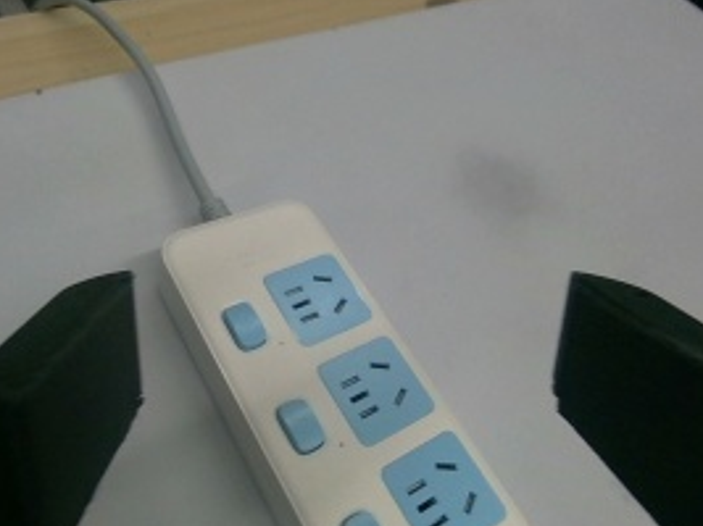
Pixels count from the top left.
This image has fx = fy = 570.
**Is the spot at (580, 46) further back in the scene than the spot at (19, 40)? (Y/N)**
Y

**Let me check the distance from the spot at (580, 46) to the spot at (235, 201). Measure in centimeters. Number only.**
33.3

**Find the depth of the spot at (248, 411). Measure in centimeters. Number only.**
19.2

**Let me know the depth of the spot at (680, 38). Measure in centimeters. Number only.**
52.4

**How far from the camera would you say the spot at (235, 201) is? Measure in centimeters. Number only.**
28.0

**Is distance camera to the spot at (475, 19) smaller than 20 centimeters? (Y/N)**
N

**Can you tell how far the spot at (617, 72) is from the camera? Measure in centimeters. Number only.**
45.8

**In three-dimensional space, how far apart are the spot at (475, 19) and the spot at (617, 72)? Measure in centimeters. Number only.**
11.7

